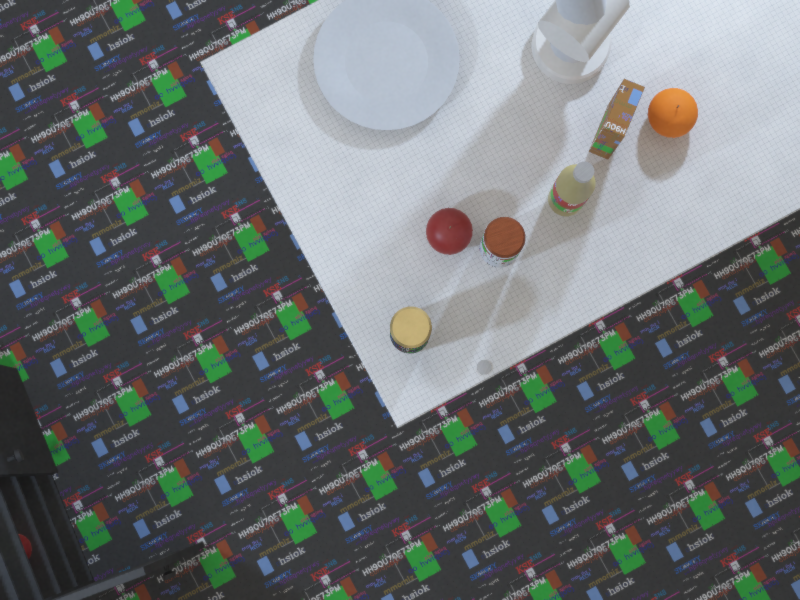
Operator: Camera distance of the spot at pixel <355, 381>? Tell me briefly.
Robot: 3.22 m or so.
Operator: Can you tell how far the can at <410, 329> is from the camera? Tell me briefly.
Robot: 2.27 m, roughly.
Operator: Depth to the box at <616, 119>, please. Tell me briefly.
Robot: 2.25 m from the camera.
Operator: From the spot at pixel <9, 16>, how far is the spot at pixel <157, 332>? Tell me briefly.
Robot: Estimated: 0.81 m.
Operator: The plate at <386, 61> vs the spot at pixel <14, 449>: is the first one nearer the camera?
Robot: yes
Operator: What's the distance to the spot at pixel <157, 332> from the camera position? Tell me briefly.
Robot: Depth: 3.23 m.
Operator: In this image, is the spot at pixel <445, 107> over 5 m away from the camera?
Robot: no
Operator: the spot at pixel <393, 88> further from lens than the spot at pixel <9, 16>
Robot: no
